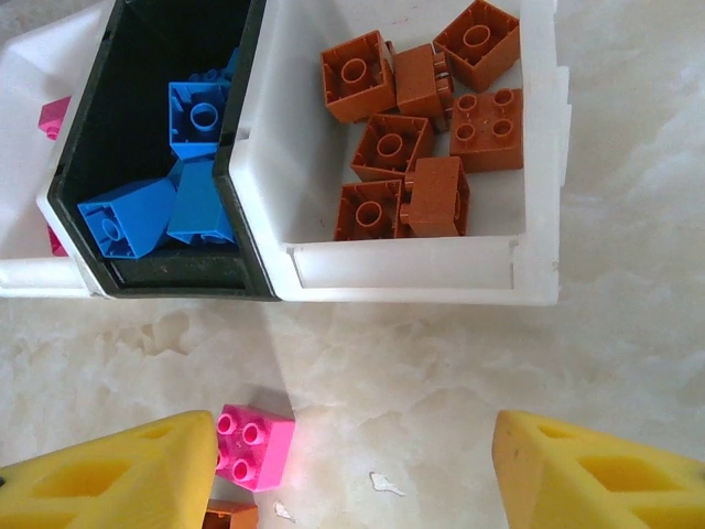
Input: If the image is given a quarter turn counterclockwise, would the orange-brown brick at [358, 77] end up below or above the orange-brown lego at [486, 123]?
A: below
B: above
Output: A
Input: Suppose the picture is rotated 360 degrees. Which side of the gripper would the orange-brown lego at [486, 123] then be on, right or left?
A: left
B: right
Output: B
Input: Starting a slow downward pan at the top of the picture, which would a viewer see before the other: the pink brick at [256, 435] or the orange-brown lego at [486, 123]?
A: the orange-brown lego
B: the pink brick
Output: A
